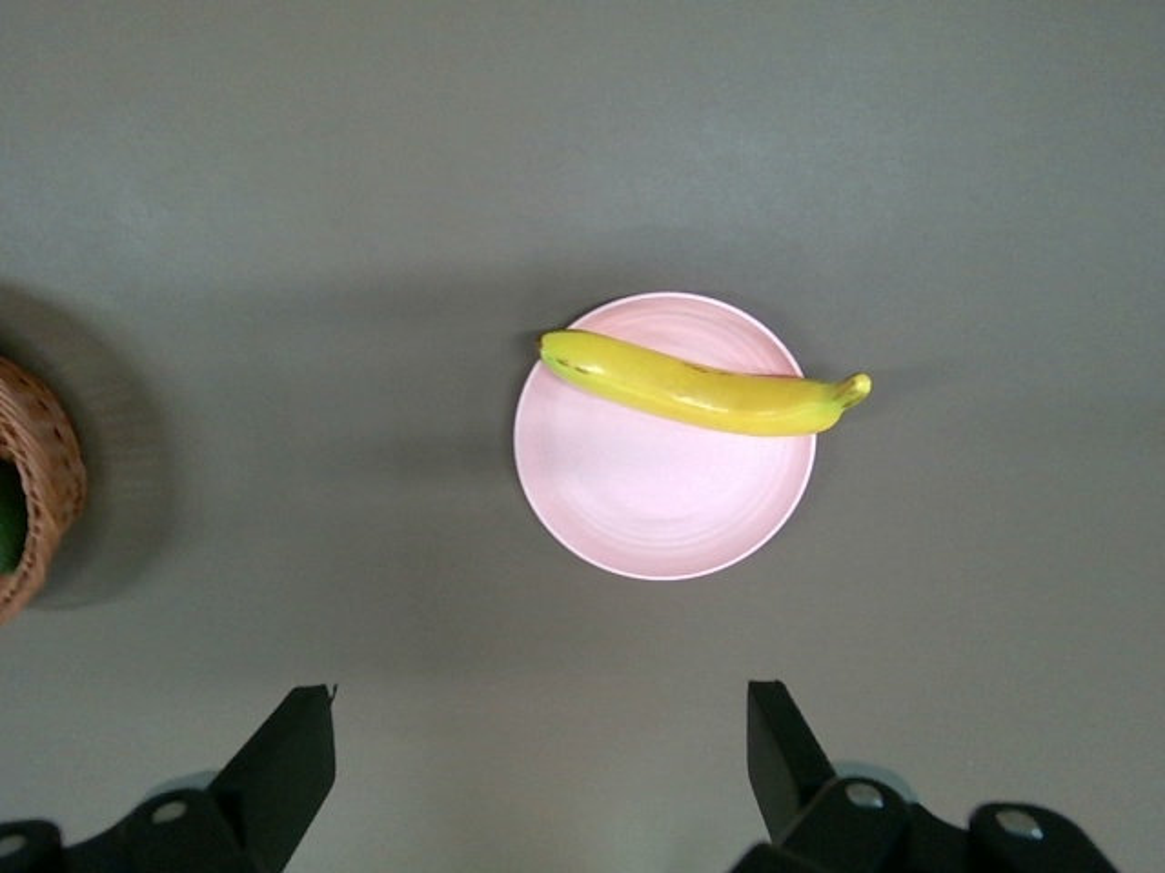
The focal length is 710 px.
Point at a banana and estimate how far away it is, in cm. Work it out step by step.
Pixel: (701, 388)
Endpoints: (545, 365), (846, 410)
Apparent size = sqrt((846 - 545)^2 + (410 - 365)^2) = 304 px
Physical size: about 17.9 cm
Depth = focal length * physical size / apparent size = 710 * 17.9 / 304 = 41.8 cm
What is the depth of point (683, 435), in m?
0.479
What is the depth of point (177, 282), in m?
0.474
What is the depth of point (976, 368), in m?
0.466
